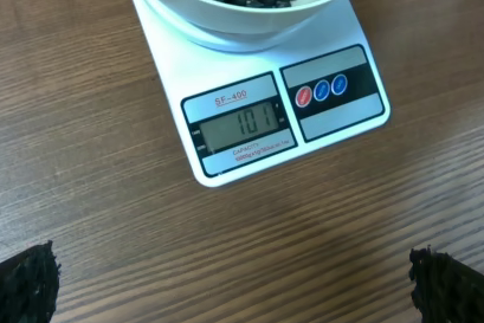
What would the display measure tip to tip?
0.051 meters
the display how wide
0.021 meters
Along the viewing direction, how far away is the display?
0.262 meters
